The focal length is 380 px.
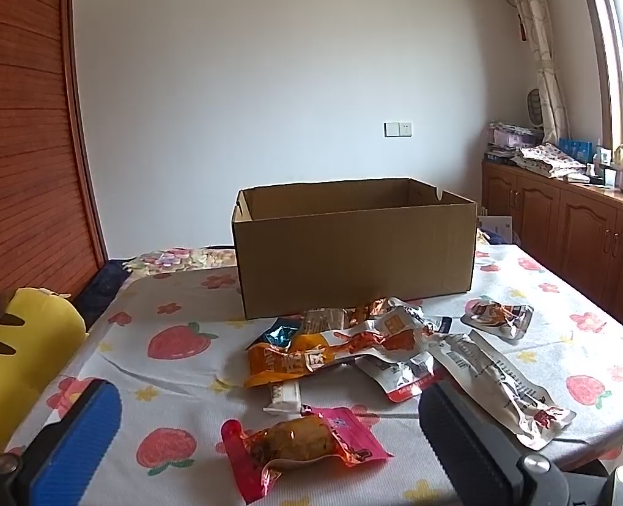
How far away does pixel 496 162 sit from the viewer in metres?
2.098

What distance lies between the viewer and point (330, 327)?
1.242 feet

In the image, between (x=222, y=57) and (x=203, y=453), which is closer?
(x=203, y=453)

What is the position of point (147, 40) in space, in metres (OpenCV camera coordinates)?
(-0.913, -1.266, 1.792)

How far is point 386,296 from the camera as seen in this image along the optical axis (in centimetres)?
46.8

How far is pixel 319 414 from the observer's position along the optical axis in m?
0.281

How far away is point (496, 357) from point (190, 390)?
11.57 inches

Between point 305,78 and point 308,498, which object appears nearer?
point 308,498

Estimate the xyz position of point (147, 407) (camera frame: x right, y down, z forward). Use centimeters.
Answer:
(-14.5, 13.8, 29.3)

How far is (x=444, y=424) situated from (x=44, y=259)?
1.060m

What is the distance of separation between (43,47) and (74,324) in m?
0.879

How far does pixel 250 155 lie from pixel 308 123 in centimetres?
38.2

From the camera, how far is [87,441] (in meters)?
0.077

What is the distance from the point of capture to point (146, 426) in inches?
10.57

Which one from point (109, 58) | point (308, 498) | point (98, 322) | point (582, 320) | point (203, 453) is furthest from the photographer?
point (109, 58)

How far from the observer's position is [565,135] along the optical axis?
1760mm

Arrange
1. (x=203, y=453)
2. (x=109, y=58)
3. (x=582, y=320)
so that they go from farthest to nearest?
(x=109, y=58)
(x=582, y=320)
(x=203, y=453)

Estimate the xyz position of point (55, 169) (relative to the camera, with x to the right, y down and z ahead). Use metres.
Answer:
(-0.755, -0.266, 0.916)

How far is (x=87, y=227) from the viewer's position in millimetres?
1114

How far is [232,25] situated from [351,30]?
2.224 ft

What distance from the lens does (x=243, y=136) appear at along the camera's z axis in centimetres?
206.6

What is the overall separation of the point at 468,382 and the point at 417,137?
210.7 centimetres

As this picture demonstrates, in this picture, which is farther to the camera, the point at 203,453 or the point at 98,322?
the point at 98,322
